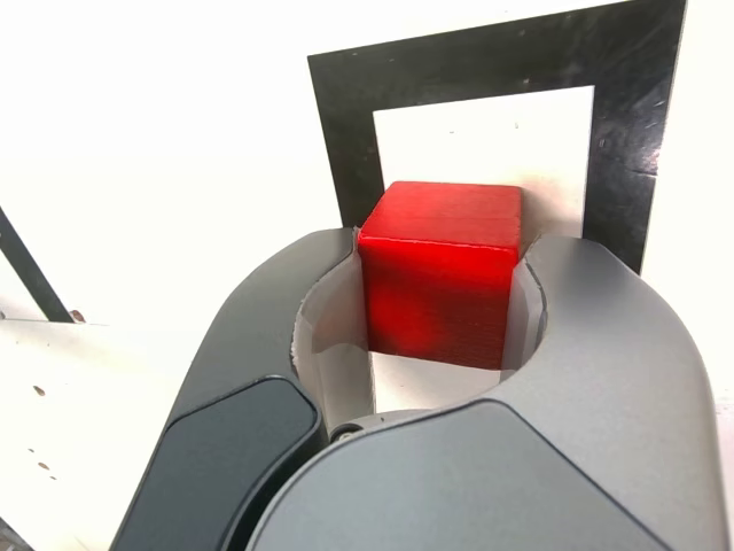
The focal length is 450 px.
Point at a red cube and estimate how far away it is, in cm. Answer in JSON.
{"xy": [439, 243], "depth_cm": 10.6}
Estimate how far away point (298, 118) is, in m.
0.14
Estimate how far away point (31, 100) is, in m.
0.17
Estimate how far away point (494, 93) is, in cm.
12.5
